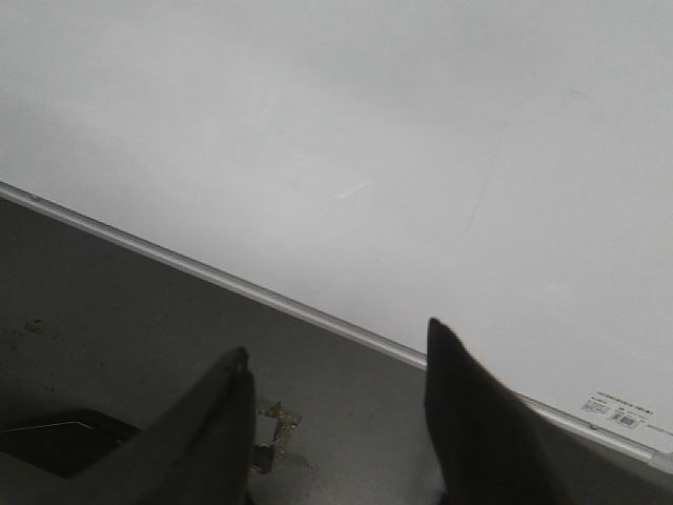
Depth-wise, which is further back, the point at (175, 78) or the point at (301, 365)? the point at (301, 365)
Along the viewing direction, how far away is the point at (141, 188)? 0.400 m
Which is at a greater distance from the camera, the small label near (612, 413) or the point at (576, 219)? the small label near (612, 413)
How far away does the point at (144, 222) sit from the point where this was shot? 0.415 m
